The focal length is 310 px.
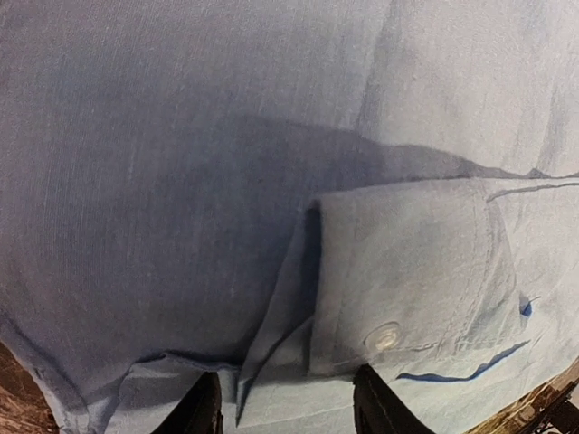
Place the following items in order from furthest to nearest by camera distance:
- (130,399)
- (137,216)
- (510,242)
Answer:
(510,242) → (130,399) → (137,216)

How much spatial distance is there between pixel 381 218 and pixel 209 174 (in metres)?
0.042

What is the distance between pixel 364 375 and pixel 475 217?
59mm

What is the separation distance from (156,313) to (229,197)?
0.108 ft

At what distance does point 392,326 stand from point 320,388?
1.22 inches

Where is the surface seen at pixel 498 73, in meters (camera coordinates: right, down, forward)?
(0.071, -0.048, 0.077)

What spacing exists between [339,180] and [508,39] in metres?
0.087

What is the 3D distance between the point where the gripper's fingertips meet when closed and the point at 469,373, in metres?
0.097

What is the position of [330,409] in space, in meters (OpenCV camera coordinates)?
(0.018, 0.069, 0.096)

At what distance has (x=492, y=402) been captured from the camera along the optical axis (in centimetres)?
15.5

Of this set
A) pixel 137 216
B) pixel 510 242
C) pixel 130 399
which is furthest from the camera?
pixel 510 242

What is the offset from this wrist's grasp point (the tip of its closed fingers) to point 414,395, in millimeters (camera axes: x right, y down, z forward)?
(56, 23, 19)

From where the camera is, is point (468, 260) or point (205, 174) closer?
point (205, 174)

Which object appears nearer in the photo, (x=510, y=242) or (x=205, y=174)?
(x=205, y=174)

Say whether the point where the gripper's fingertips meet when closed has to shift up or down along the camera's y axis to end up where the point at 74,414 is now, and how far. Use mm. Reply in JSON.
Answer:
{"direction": "down", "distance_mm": 17}

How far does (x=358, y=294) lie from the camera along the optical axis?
0.255ft

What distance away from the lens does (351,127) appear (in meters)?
0.065

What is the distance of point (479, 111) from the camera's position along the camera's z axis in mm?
78

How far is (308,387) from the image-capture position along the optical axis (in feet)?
0.291

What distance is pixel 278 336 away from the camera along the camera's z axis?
0.263 ft

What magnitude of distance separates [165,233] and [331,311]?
0.152ft

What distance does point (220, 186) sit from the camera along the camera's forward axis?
61 mm

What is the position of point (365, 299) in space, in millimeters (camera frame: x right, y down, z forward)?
(22, 22, 79)

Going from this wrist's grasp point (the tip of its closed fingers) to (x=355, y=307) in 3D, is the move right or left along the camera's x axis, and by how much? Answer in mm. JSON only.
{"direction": "right", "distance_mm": 17}

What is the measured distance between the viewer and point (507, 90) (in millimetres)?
81

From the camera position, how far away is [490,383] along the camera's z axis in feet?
0.459

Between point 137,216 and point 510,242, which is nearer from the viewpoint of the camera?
point 137,216
